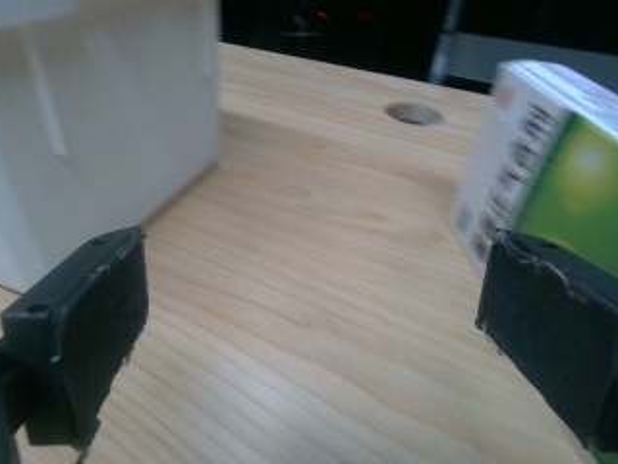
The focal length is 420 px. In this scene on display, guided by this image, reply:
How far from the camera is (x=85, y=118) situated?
6.39 inches

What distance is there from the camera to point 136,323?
0.276ft

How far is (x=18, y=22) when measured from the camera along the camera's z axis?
0.398 feet

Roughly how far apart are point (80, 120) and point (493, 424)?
196mm

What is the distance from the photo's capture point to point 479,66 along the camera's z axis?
1.545 metres

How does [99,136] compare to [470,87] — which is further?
[470,87]

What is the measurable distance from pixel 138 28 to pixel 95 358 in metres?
0.155

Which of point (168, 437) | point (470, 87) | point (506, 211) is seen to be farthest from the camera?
point (470, 87)

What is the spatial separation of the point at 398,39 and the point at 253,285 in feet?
5.407

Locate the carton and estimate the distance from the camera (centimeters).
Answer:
(578, 165), 15.4 centimeters

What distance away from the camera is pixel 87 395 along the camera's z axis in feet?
0.217

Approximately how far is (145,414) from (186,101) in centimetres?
15.7

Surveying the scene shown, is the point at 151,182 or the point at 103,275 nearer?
the point at 103,275

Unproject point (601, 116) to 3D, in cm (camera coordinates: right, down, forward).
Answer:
(9.9, -3.9, 15.2)

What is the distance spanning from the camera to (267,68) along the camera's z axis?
0.451 metres

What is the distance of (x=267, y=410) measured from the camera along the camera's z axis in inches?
6.05

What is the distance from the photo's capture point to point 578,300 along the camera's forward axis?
0.073 metres

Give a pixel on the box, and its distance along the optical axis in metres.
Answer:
[35,116], 0.140 metres

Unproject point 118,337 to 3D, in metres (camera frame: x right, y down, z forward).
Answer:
(-0.036, 0.020, 0.077)
